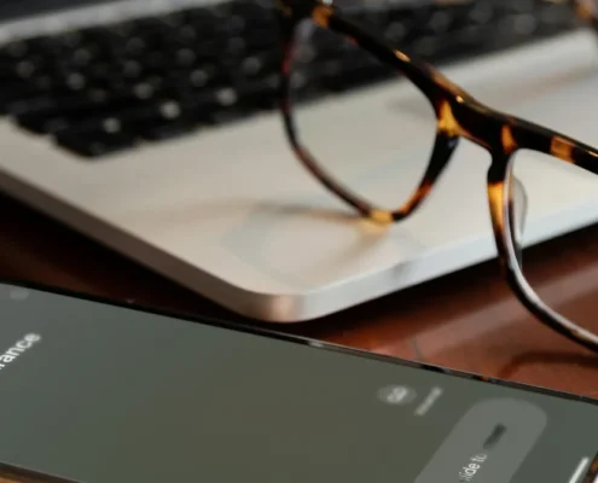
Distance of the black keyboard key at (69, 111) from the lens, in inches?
I'd estimate 16.2 in.
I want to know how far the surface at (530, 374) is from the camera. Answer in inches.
Its depth is about 12.3 in.
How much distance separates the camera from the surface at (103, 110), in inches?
The camera is 16.3 in from the surface at (103, 110).
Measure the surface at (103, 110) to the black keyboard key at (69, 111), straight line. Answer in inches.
Best guess: 0.4 in.
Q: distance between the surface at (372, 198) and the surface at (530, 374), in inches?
Just about 2.9 in.
